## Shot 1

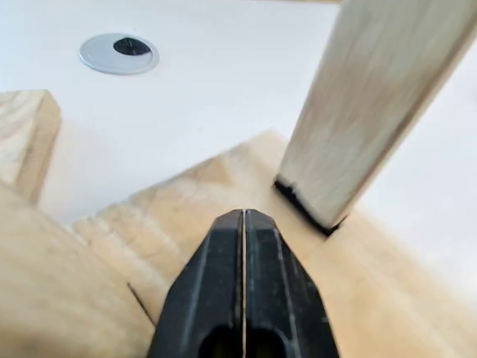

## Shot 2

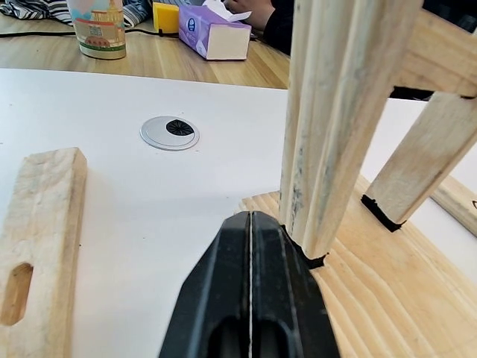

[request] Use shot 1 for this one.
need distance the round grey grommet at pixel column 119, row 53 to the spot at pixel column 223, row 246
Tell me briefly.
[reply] It comes to 0.203 meters.
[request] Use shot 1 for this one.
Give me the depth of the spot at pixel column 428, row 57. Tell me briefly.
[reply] The camera is 0.067 meters from the spot at pixel column 428, row 57.
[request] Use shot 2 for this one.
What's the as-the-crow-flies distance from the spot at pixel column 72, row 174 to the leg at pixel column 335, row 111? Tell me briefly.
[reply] Somewhere around 0.171 meters.
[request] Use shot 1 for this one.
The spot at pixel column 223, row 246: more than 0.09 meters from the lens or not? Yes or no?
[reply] No
